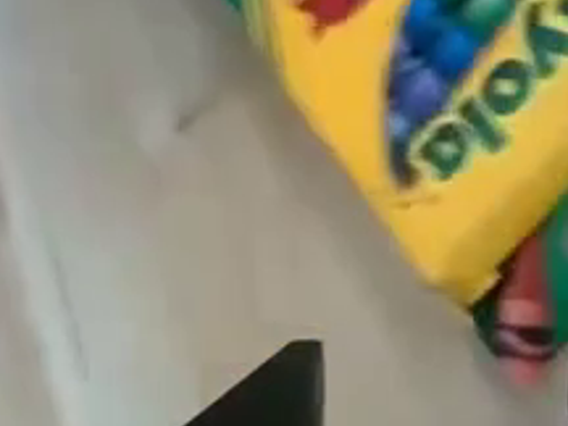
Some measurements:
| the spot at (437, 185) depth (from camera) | 12.6 centimeters. |
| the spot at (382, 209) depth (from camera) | 13.2 centimeters. |
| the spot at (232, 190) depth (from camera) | 16.8 centimeters. |
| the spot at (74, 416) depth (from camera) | 19.0 centimeters. |
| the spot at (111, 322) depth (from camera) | 18.6 centimeters. |
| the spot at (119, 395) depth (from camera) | 18.1 centimeters. |
